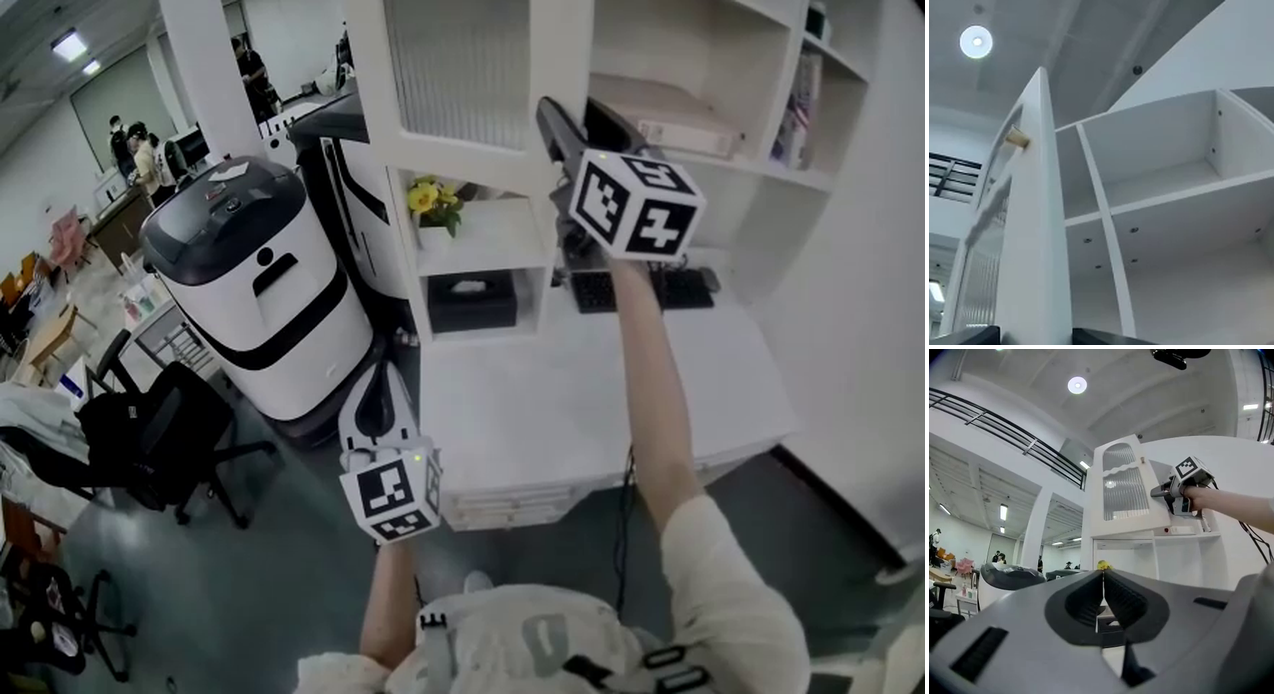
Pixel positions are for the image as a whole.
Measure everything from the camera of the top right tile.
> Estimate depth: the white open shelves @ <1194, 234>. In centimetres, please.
Approximately 38.8 centimetres.
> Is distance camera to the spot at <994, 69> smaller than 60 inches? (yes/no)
No.
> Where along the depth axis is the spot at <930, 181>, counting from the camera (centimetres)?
Approximately 181.5 centimetres.
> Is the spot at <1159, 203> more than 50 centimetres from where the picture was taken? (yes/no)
No.
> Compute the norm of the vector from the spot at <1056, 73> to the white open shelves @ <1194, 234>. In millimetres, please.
Approximately 4301 millimetres.
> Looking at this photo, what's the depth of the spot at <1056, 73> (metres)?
Approximately 3.976 metres.
